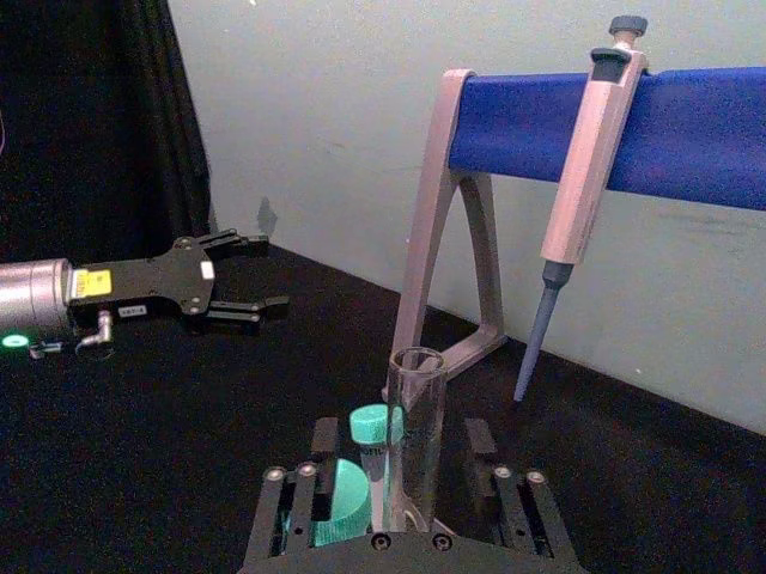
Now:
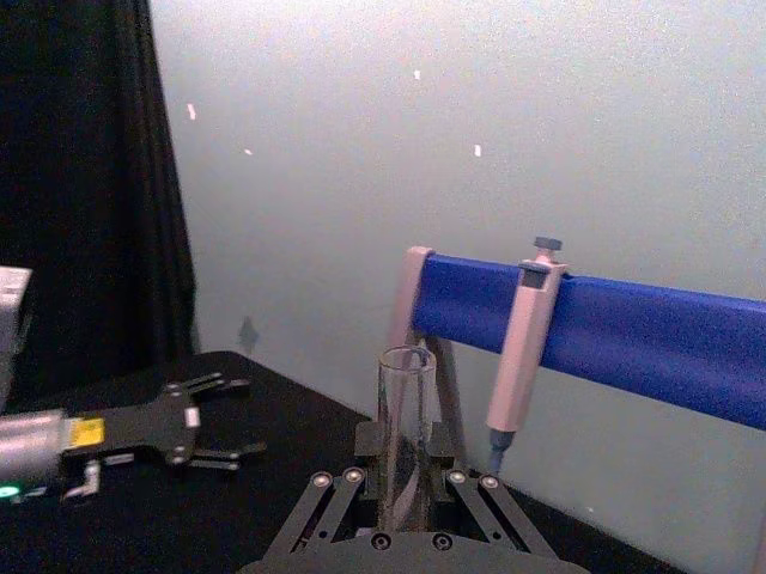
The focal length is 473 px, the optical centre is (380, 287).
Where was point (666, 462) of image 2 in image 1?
[734, 313]
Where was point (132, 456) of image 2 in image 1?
[144, 308]
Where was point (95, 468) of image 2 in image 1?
[106, 318]
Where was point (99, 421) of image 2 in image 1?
[107, 273]
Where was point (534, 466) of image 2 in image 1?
[577, 330]
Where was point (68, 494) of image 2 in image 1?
[82, 343]
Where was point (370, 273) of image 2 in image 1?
[395, 130]
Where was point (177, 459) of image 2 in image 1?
[193, 310]
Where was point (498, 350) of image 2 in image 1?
[553, 176]
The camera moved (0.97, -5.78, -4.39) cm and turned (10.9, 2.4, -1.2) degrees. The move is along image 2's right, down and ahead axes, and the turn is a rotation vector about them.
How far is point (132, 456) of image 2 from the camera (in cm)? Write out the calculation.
Match in image 1: (144, 308)
Lens distortion: small
Without the rotation = (144, 308) rotated by (-10.9, -2.4, 1.2) degrees = (111, 396)
Shift in y = 396 - 456 = -60 px
Pixels from centre = 396 - 287 = 109 px
Depth = (focal length · move down - pixels from centre · move ahead) / shift = (473 · (-5.78) - 109 · (-4.39)) / (-60) = (-2733.94 - (-478.51)) / (-60) = -2255.43 / (-60) = 37.6 cm
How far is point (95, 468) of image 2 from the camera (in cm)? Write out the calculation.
Match in image 1: (106, 318)
Lens distortion: small
Without the rotation = (106, 318) rotated by (-10.9, -2.4, 1.2) degrees = (68, 406)
Shift in y = 406 - 468 = -62 px
Pixels from centre = 406 - 287 = 119 px
Depth = (focal length · move down - pixels from centre · move ahead) / shift = (473 · (-5.78) - 119 · (-4.39)) / (-62) = (-2733.94 - (-522.41)) / (-62) = -2211.53 / (-62) = 35.7 cm
